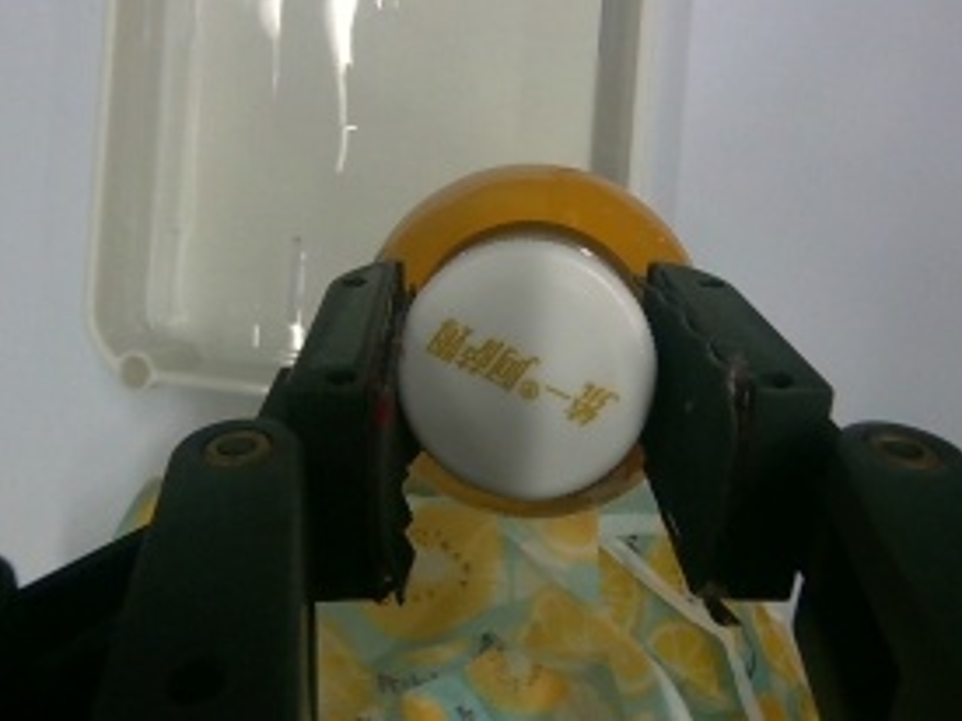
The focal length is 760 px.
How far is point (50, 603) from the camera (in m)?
0.064
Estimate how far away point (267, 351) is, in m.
0.319
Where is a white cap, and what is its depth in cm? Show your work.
Location: (529, 351)
Opposite edges: (526, 239), (526, 498)
Span in the image = 498 - 239 = 259 px
Physical span ≈ 3.1 cm
Depth = focal length × physical span / span in the image = 760 × 3.1 / 259 = 9.1 cm
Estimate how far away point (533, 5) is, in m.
0.302
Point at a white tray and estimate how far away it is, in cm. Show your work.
Location: (376, 40)
Opposite edges: (103, 136), (627, 136)
Span in the image = 627 - 103 = 524 px
Physical span ≈ 20.3 cm
Depth = focal length × physical span / span in the image = 760 × 20.3 / 524 = 29.4 cm
